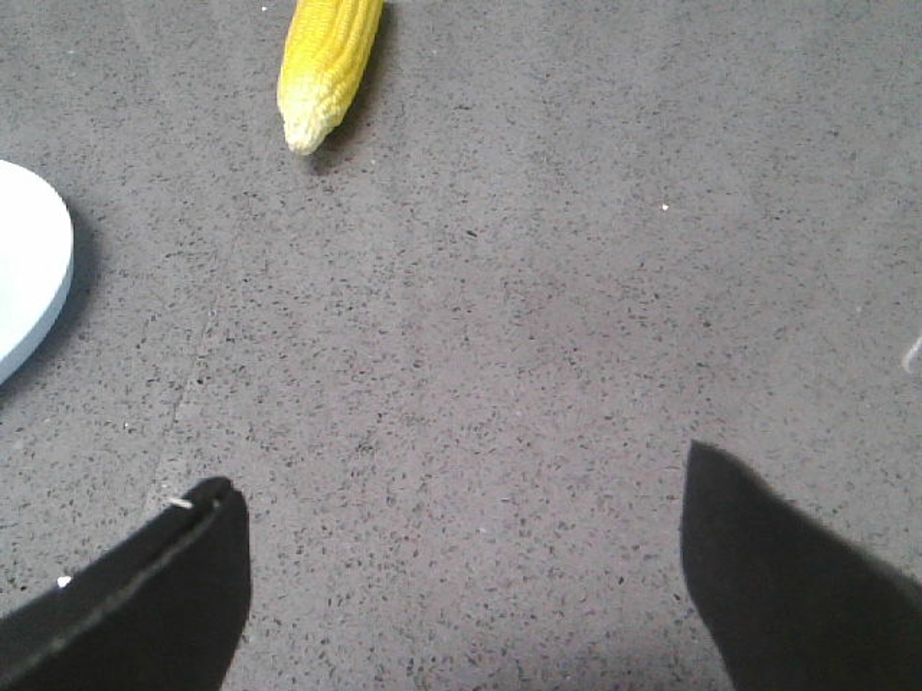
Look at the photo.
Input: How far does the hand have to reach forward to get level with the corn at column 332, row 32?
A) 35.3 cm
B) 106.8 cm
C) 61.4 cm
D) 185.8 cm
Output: A
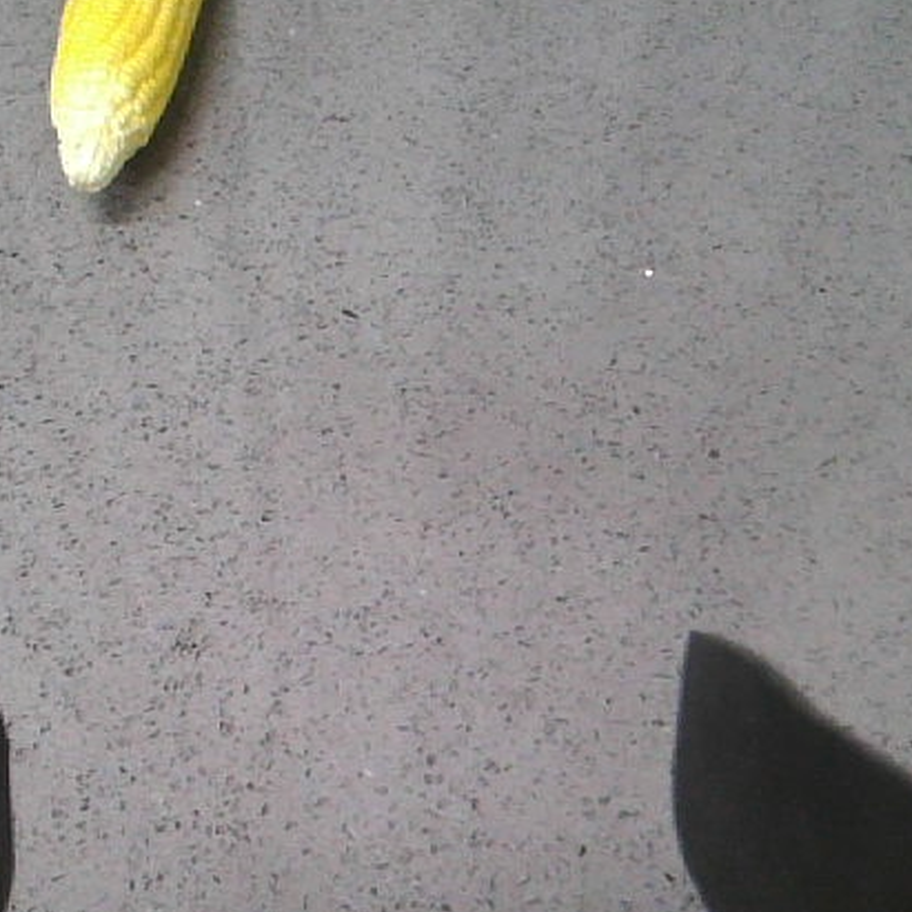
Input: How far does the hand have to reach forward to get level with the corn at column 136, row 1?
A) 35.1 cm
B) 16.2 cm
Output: A
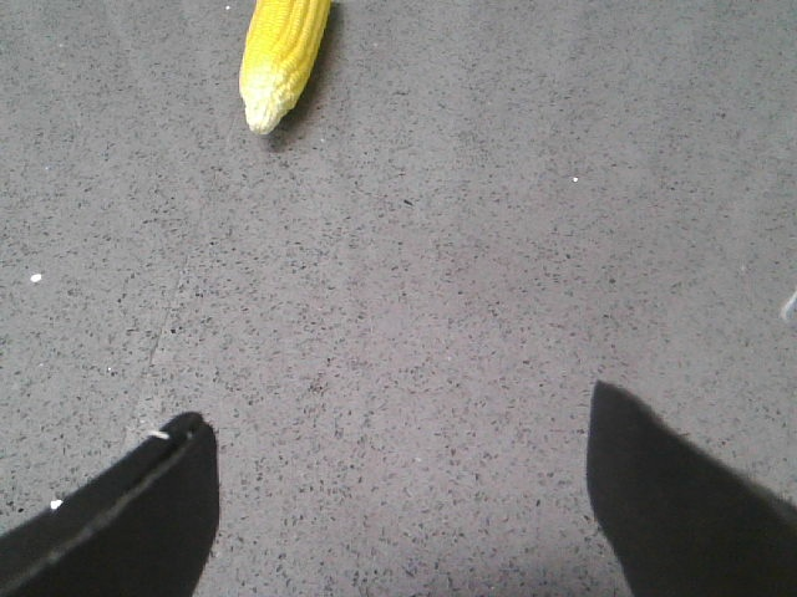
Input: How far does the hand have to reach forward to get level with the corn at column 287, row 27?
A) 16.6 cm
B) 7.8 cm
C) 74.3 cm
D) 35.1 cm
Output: D
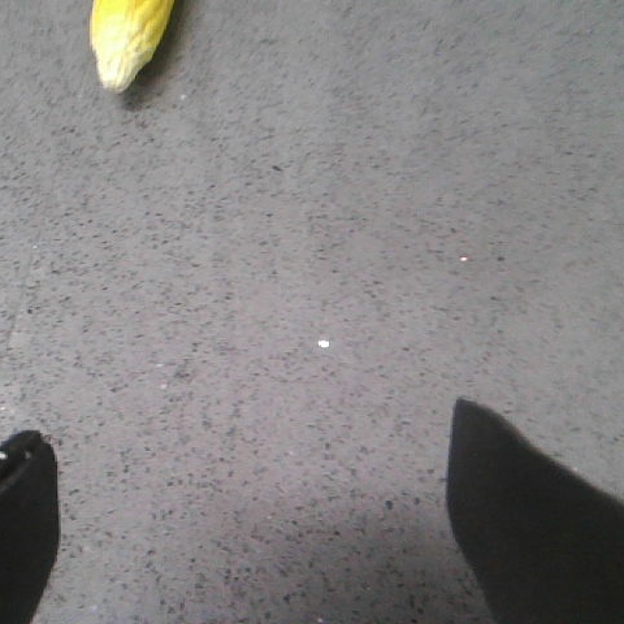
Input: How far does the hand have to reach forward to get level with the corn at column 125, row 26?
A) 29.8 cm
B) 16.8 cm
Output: A
